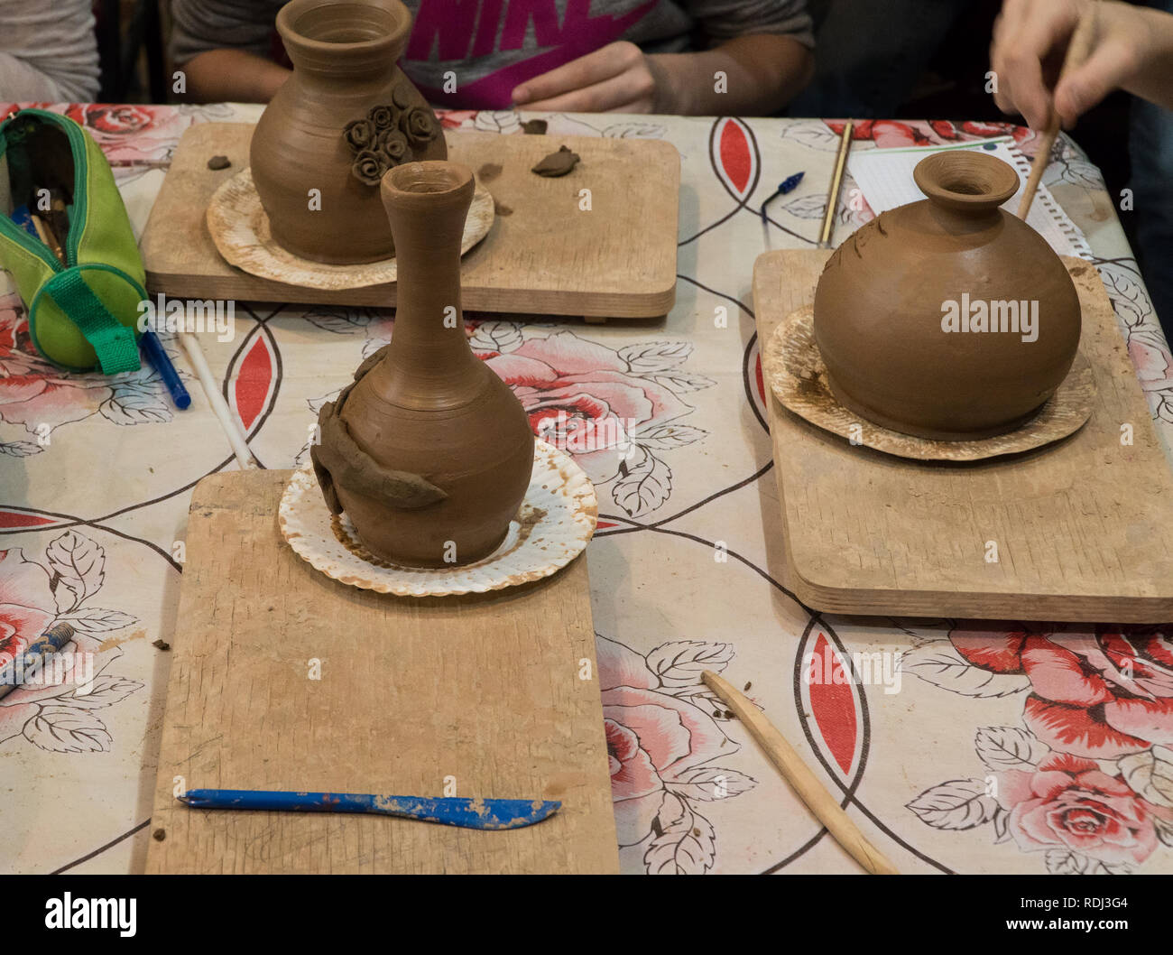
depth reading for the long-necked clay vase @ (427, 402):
90.1 centimeters
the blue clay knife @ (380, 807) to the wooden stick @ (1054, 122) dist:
57.4 centimeters
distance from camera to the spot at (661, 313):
113.7 centimeters
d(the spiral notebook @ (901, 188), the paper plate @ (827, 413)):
28.9 centimeters
